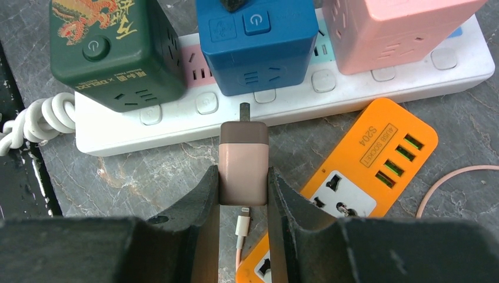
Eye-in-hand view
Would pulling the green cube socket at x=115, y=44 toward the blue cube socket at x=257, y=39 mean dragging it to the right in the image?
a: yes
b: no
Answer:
a
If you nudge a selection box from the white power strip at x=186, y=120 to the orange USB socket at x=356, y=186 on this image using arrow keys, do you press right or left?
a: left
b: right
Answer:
b
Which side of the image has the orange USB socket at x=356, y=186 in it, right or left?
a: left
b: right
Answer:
b
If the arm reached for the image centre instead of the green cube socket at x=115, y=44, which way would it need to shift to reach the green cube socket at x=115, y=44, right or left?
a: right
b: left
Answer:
b
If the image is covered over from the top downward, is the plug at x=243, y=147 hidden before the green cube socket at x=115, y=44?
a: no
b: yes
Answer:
a
